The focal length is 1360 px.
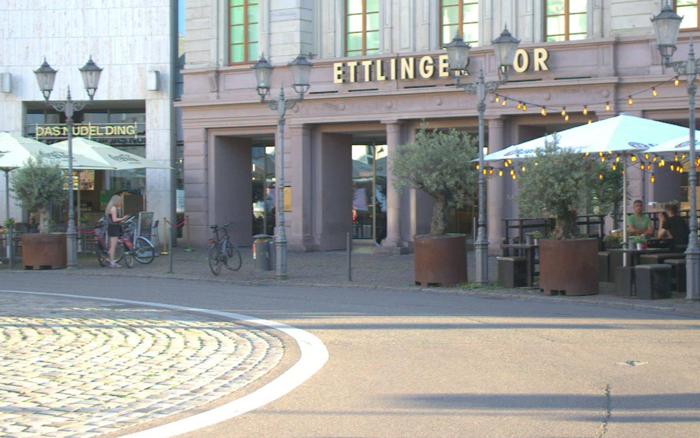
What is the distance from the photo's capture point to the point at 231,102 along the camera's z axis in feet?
121

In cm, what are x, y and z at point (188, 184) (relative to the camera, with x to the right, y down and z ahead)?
(-461, -97, 3895)

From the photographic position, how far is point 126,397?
32.0 feet

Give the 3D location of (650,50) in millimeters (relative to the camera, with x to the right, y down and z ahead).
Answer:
(6638, -3689, 30108)

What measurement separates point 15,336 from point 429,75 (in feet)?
67.8

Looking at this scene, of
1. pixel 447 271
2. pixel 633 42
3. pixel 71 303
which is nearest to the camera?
pixel 71 303

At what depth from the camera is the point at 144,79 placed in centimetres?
3877

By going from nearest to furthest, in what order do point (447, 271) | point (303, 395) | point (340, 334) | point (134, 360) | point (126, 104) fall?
1. point (303, 395)
2. point (134, 360)
3. point (340, 334)
4. point (447, 271)
5. point (126, 104)

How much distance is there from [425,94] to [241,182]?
7076 mm

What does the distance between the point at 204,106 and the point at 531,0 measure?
1000 cm

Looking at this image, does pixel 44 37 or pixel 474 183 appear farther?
pixel 44 37

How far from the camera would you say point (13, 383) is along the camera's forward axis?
10351 millimetres

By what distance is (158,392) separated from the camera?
10.2 m

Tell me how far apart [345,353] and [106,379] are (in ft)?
9.36

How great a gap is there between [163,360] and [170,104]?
27.1 metres

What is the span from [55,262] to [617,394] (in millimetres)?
20717

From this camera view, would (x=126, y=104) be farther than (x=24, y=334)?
Yes

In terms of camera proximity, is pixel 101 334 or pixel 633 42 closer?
pixel 101 334

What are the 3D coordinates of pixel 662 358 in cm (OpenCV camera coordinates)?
(289, 128, 1263)

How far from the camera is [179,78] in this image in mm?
38537

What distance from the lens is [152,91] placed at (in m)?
38.7

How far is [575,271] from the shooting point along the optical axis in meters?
21.9

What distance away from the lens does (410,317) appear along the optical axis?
1719cm
